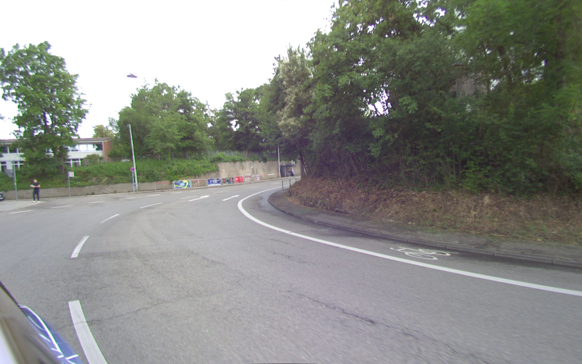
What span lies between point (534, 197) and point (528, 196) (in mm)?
153

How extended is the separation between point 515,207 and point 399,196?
11.9 ft

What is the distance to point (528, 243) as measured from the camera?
22.7ft

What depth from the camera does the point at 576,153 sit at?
7975 mm

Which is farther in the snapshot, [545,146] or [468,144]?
[468,144]

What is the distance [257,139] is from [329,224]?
151 feet

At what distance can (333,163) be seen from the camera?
632 inches

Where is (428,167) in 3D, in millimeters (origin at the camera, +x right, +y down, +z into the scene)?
(5528, -513, 11793)

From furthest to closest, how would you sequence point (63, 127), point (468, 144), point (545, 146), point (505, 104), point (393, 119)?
1. point (63, 127)
2. point (393, 119)
3. point (468, 144)
4. point (505, 104)
5. point (545, 146)

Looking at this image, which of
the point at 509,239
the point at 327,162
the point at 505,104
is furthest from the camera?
the point at 327,162

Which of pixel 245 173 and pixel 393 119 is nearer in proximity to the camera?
pixel 393 119

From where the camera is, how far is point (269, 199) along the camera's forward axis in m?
19.8

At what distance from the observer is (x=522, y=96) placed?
872cm

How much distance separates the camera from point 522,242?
275 inches

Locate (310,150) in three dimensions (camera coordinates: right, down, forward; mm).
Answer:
(1550, -1885, 19395)

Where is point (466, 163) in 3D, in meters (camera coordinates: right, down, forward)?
(6.70, -0.63, 11.22)

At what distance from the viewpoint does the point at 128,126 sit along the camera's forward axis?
1707 inches

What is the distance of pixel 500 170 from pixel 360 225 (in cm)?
497

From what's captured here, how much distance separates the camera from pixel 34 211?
46.7ft

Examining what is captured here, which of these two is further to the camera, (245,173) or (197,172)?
(245,173)

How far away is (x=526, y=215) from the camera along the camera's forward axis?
804 centimetres

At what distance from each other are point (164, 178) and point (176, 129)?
6714mm

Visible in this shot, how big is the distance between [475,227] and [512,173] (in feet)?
6.66
